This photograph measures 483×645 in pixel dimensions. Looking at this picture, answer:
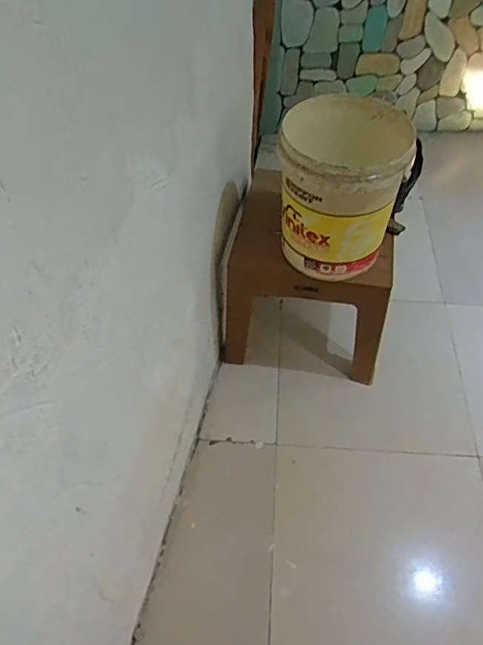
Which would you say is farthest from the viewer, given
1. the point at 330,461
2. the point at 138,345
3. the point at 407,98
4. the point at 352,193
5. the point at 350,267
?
the point at 407,98

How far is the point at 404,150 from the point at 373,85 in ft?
3.915

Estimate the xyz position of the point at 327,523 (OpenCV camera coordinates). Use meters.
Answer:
(0.251, 0.587, 1.515)

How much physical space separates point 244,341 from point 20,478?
44.28 inches

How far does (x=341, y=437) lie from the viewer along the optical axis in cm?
160.4

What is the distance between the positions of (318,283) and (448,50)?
1.182 meters

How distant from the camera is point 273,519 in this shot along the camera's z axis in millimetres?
1488

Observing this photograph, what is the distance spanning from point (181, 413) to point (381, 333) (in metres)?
0.623

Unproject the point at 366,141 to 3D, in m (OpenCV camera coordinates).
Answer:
(0.278, -0.402, 1.153)

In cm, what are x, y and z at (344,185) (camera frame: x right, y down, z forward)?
(21.6, -28.6, 108.1)

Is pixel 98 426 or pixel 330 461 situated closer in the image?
pixel 98 426

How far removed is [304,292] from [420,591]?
903 mm

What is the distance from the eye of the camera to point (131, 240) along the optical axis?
833mm

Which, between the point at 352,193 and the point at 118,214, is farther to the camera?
the point at 352,193

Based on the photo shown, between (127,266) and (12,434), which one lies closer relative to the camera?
(12,434)

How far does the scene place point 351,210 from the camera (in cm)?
112.8

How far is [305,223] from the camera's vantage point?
1.231 meters

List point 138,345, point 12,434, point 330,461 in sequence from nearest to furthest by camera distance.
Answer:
point 12,434 < point 138,345 < point 330,461

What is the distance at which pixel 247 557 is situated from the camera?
4.659ft

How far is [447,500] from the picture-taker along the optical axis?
1519 mm

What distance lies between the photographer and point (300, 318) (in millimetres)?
1865

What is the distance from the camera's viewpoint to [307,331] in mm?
1881

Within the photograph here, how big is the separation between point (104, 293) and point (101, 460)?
0.298 meters
